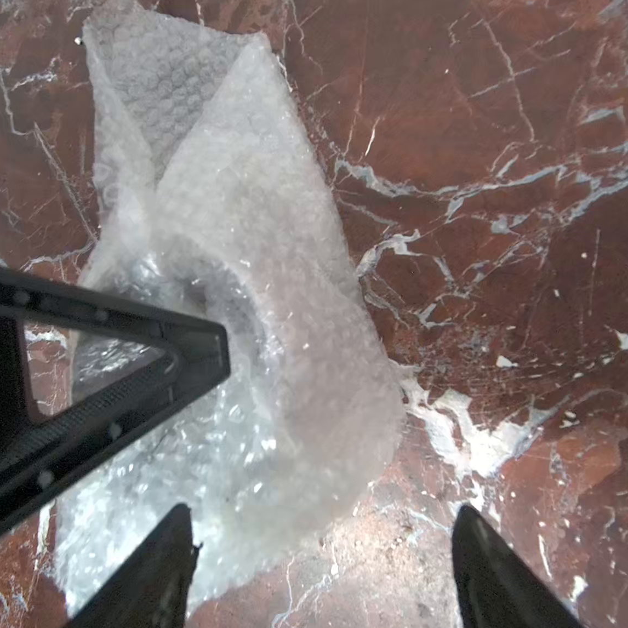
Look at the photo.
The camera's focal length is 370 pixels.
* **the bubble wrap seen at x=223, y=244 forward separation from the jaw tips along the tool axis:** 6.3 cm.
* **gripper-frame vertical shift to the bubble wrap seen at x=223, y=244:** Up by 4.9 cm.
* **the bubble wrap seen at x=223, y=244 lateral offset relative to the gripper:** Left by 3.5 cm.
